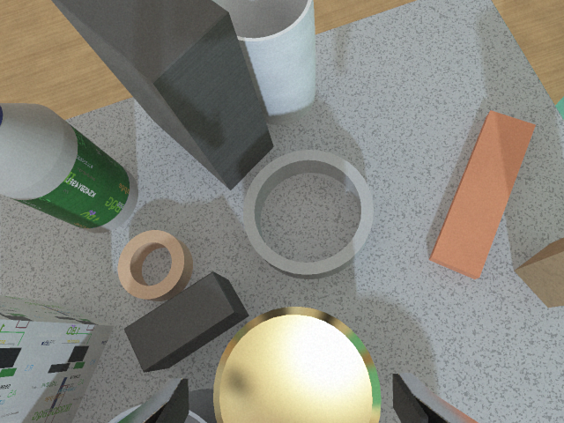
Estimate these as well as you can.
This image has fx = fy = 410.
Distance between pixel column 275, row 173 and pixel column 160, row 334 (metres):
0.136m
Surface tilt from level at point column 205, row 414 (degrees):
89°
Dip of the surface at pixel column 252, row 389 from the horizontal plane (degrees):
0°
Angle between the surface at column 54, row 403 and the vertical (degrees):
0°
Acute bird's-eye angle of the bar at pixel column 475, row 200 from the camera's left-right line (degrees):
64°
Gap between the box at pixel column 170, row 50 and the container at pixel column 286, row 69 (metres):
0.007m
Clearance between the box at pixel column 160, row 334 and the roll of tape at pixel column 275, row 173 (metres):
0.030m
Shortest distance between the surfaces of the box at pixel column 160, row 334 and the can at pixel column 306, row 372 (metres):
0.021m
